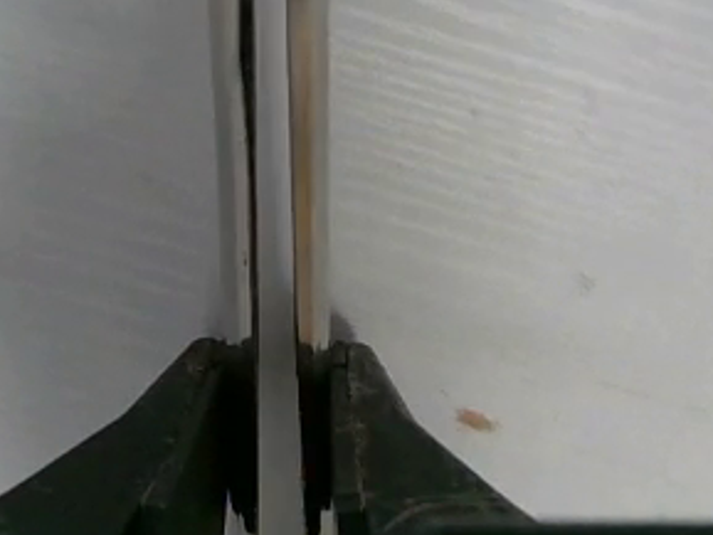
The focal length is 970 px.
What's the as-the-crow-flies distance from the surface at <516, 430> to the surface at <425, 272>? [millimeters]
35 mm

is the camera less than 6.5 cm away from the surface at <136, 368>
no

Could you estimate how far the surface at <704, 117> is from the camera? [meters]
0.13 m

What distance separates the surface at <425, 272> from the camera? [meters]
0.14 m

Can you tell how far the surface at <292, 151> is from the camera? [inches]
5 in

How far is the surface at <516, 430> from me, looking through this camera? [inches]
6 in

